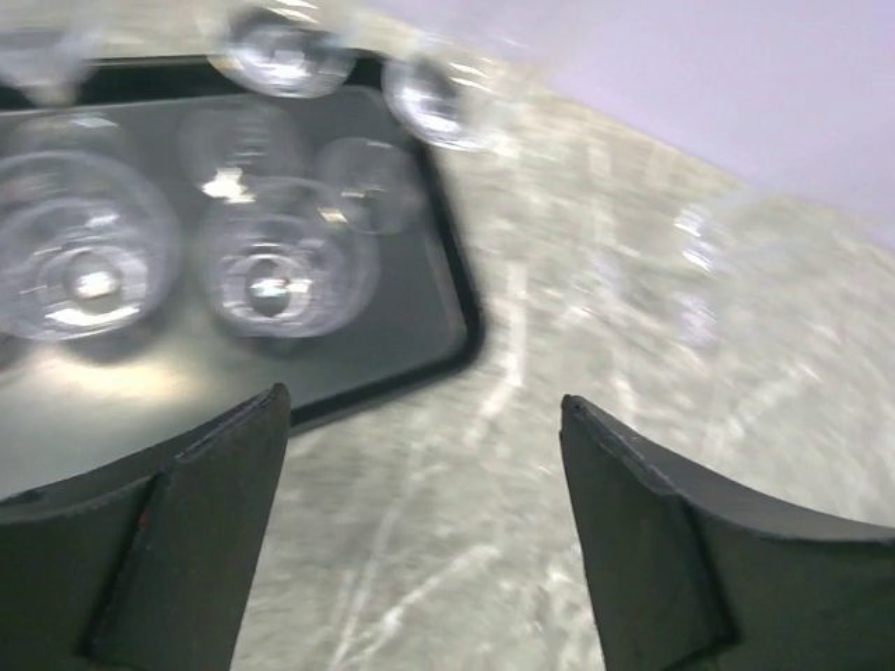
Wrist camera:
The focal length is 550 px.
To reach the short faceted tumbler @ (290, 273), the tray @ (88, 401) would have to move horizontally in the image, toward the right.
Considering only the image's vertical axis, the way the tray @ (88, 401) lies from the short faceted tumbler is down.
